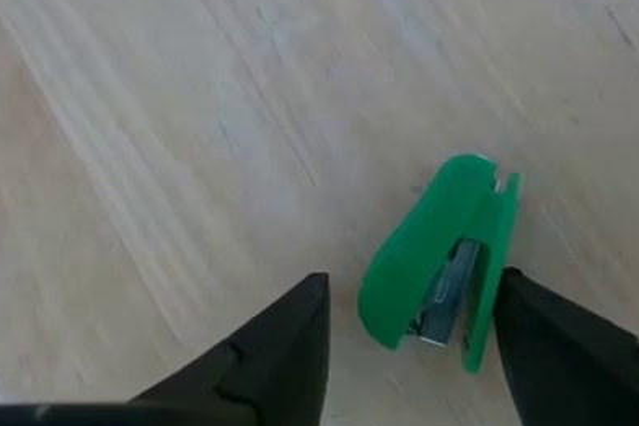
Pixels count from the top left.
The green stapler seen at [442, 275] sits 0.016 m from the gripper's fingertips.
